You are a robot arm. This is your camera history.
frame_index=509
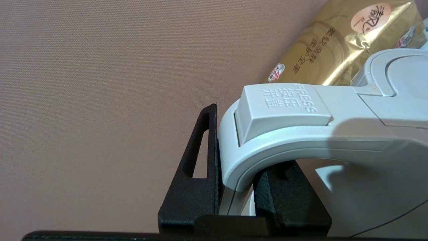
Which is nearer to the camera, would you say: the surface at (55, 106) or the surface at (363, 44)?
surface at (363, 44)
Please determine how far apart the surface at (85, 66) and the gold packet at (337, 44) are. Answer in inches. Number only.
10.6
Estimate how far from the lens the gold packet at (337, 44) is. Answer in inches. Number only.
8.7
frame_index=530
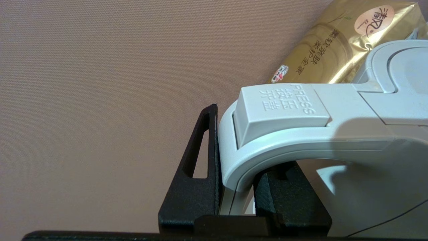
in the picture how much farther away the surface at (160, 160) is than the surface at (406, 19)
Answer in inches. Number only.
6.1
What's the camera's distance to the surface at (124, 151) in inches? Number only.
12.7
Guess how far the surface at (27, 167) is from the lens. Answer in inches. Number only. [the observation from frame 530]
11.4
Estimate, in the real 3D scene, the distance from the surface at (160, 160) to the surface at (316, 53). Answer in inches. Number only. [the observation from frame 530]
10.5
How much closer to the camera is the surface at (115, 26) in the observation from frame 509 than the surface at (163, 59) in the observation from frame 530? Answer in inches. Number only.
1.4
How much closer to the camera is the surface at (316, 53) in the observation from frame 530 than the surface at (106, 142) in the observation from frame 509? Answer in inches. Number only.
2.3
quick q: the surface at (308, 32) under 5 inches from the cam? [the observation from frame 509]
no
